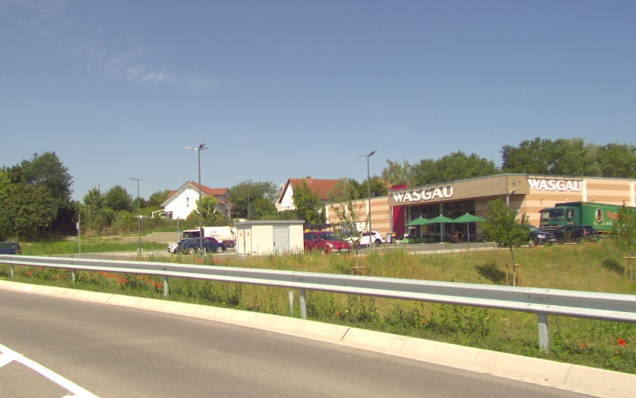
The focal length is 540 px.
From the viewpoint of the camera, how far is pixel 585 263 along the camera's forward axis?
36793 millimetres

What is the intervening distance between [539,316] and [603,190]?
207ft

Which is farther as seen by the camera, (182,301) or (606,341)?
(606,341)

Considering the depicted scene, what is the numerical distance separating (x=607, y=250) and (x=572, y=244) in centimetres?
625

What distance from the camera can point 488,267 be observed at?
33.1 m

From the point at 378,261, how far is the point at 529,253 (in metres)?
12.6

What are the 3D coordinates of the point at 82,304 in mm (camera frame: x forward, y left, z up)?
(11181, 5184, -2257)

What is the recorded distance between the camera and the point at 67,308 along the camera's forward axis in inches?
413

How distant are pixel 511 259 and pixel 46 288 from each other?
28.6 metres

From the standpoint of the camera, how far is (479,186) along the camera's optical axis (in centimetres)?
5845

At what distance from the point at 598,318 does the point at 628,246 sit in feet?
108

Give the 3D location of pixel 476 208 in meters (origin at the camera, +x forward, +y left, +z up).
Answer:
(62.13, -17.03, -1.08)

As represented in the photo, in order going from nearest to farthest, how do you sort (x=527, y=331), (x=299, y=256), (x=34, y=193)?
(x=527, y=331)
(x=299, y=256)
(x=34, y=193)

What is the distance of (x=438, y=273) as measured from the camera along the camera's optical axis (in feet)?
98.6

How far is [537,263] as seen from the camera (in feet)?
116

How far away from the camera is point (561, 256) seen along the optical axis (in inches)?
1450

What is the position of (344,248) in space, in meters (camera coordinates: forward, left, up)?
(29.38, -1.35, -2.63)

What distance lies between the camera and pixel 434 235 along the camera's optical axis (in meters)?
67.1

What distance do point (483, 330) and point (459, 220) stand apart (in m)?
35.1

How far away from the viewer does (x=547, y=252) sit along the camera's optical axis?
3709 centimetres

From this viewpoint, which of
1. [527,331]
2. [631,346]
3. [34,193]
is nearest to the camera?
[631,346]

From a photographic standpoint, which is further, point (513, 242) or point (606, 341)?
point (513, 242)

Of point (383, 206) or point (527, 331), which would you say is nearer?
point (527, 331)
